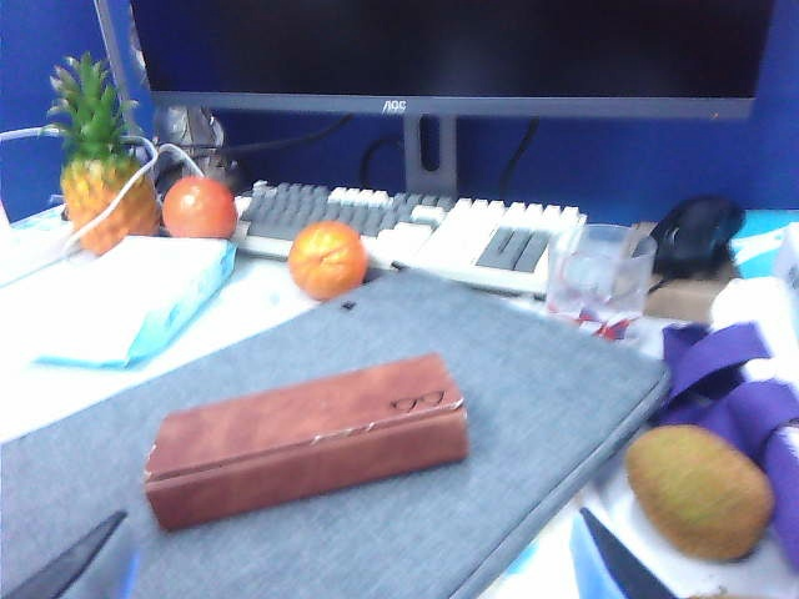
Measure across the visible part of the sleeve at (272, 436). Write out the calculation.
True size ≈ 37.6 cm
Edges: (21, 436), (631, 436)
Size in the image = 631 − 21 = 610 px
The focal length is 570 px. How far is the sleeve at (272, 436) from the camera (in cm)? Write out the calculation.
Depth = focal length × true size / size in the image = 570 × 37.6 / 610 = 35.1 cm
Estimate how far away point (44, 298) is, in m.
0.60
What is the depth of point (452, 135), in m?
0.65
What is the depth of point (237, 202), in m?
0.73
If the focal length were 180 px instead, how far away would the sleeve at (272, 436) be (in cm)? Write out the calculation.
Depth = focal length × true size / size in the image = 180 × 37.6 / 610 = 11.1 cm
